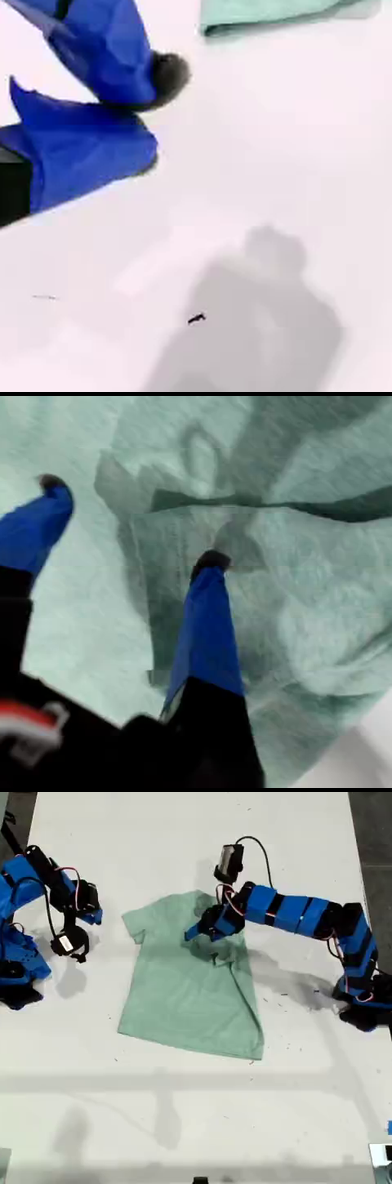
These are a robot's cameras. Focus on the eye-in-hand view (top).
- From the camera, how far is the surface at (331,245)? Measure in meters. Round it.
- 0.16 m.
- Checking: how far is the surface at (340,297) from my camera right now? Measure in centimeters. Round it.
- 16 cm.
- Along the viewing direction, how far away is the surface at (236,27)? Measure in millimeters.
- 185 mm.
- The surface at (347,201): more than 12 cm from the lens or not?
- Yes.
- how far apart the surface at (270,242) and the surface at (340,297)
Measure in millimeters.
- 24 mm.
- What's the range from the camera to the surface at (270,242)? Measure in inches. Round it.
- 7 in.
